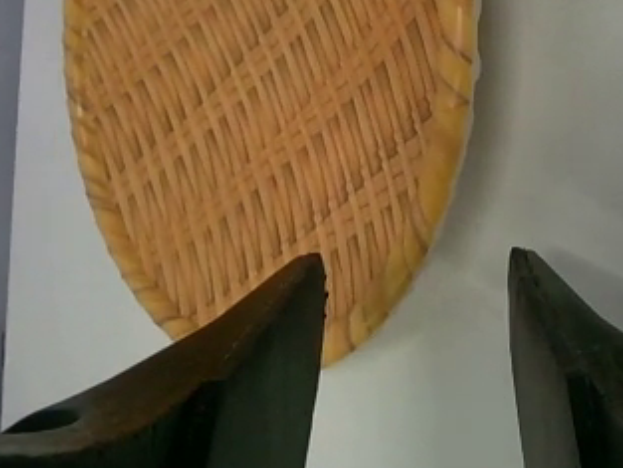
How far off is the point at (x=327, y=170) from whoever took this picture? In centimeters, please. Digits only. 19.4
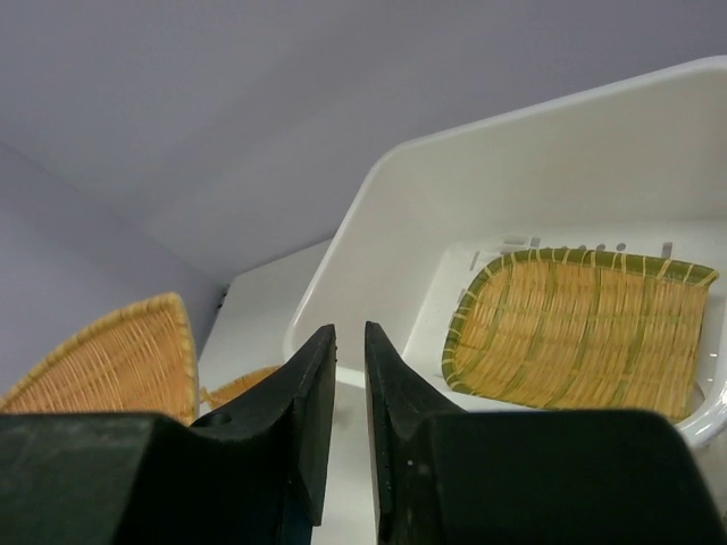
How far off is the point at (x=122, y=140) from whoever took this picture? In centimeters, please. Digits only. 74.4
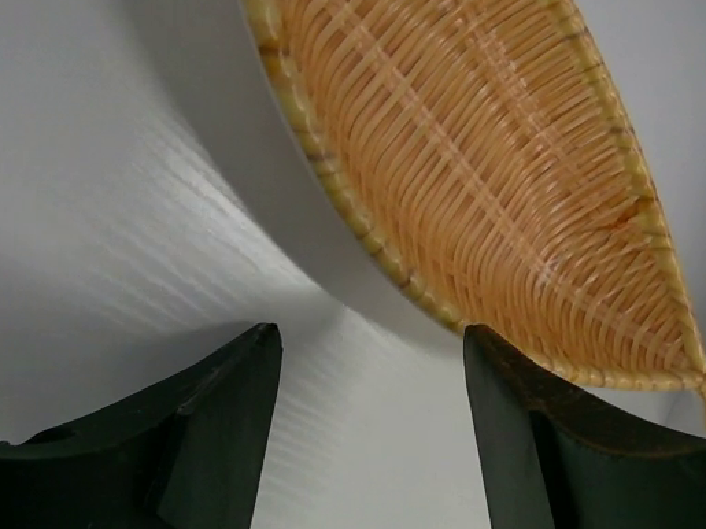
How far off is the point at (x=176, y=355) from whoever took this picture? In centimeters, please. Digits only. 14.2
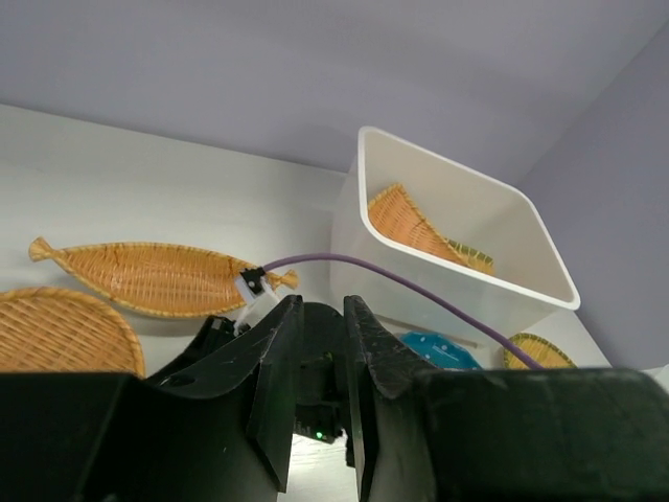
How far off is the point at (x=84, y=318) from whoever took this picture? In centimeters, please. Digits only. 39.7
